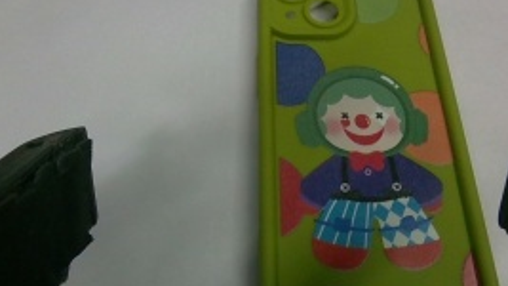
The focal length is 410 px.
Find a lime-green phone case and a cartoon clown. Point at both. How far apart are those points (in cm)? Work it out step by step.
Lime-green phone case: at (377, 262), depth ≈ 13.3 cm
Cartoon clown: at (371, 191), depth ≈ 14.3 cm
Gap across the image ≈ 2.1 cm
Depth gap = 14.3 - 13.3 = 1.0 cm
Total distance = √(gap across the image² + depth gap²) = √(2.1² + 1.0²) = 2.3 cm
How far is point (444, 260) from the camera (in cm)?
13.3
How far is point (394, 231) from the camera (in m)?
0.137
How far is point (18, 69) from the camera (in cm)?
17.7
